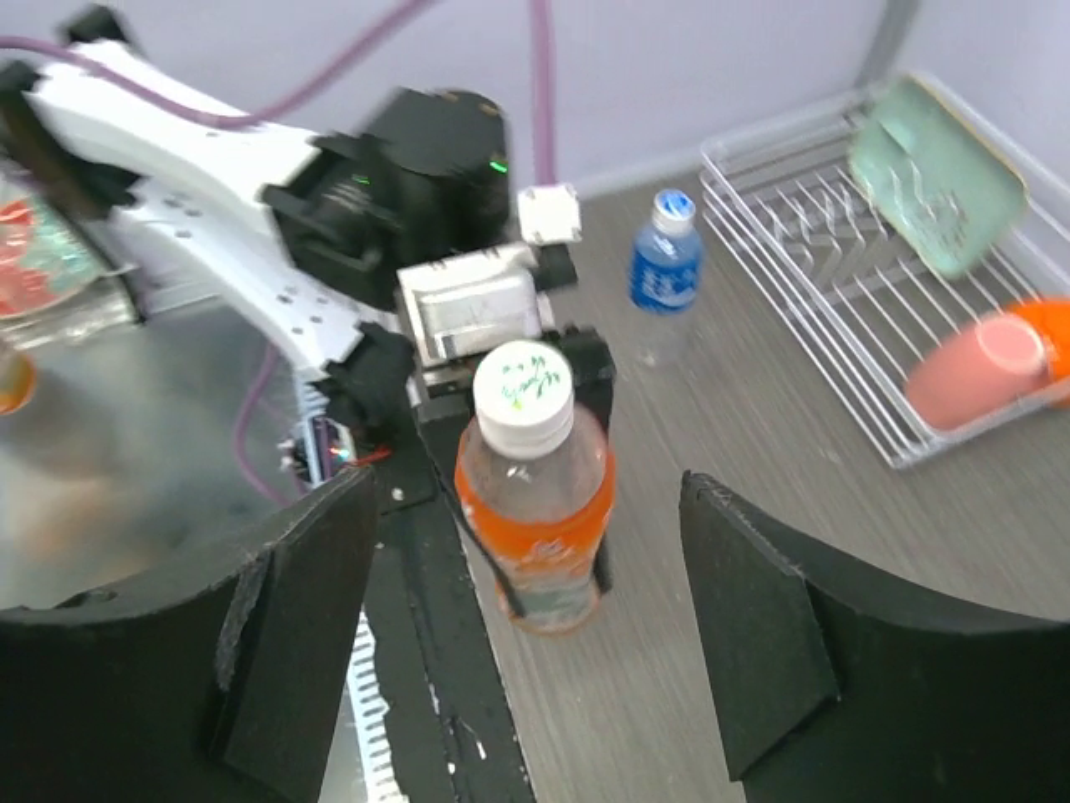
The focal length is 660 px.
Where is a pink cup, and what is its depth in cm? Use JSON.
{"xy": [987, 367], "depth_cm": 55.4}
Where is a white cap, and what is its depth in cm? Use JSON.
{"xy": [522, 385], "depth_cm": 18.9}
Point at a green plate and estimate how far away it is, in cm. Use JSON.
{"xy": [933, 179], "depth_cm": 71.8}
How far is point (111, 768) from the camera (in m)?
0.062
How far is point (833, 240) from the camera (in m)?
0.769
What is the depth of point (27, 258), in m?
0.771
